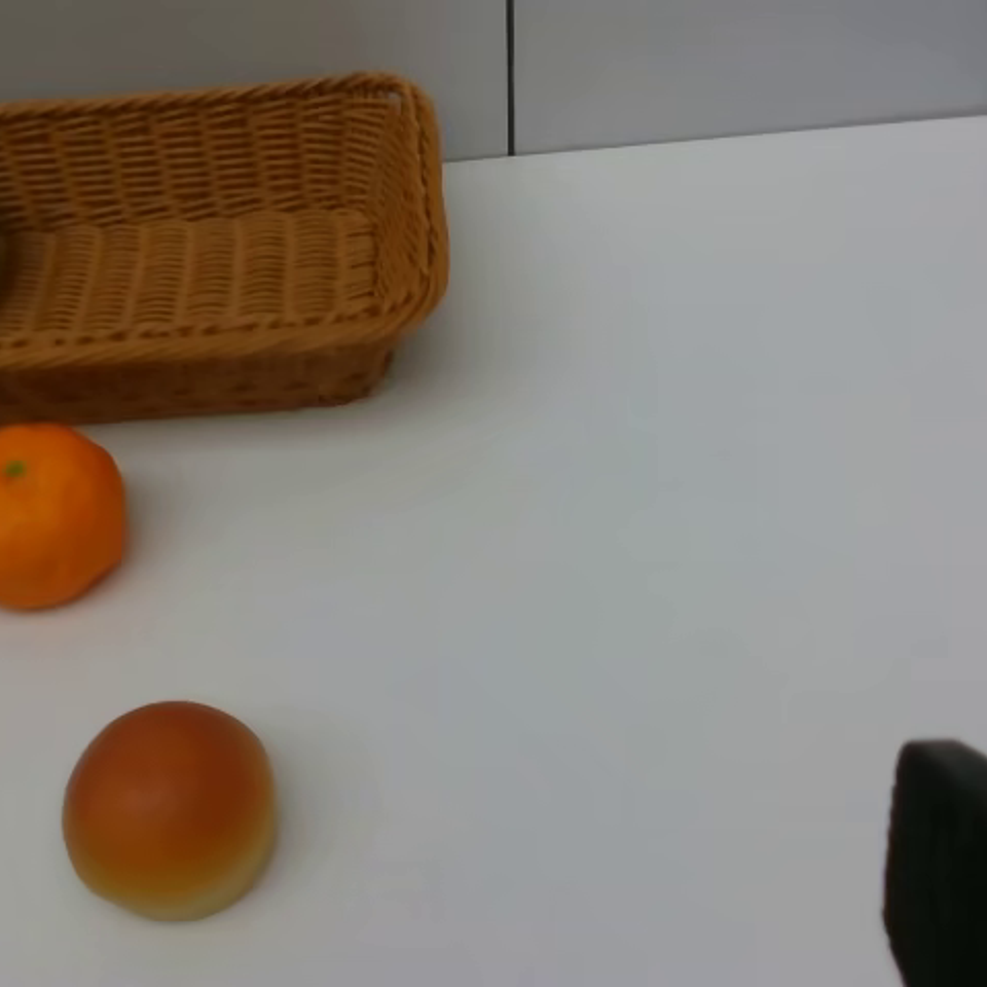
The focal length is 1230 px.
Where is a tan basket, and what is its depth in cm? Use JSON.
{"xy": [208, 251], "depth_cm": 58.3}
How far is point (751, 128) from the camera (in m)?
0.627
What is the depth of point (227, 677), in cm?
43.7
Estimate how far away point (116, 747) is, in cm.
37.0
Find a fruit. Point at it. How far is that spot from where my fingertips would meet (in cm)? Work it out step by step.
Where the fingertips would meet: at (429, 819), depth ~ 12.0 cm
Fruit: at (25, 515), depth ~ 43.7 cm
Ahead = object depth - fingertip depth = 43.7 - 12.0 = 31.7 cm
Right of the fingertips ~ -13.0 cm
Down from the fingertips ~ -2.6 cm
Total distance = sqrt(ahead**2 + right**2 + down**2) = sqrt(31.7**2 + (-13.0)**2 + (-2.6)**2) = 34.4 cm
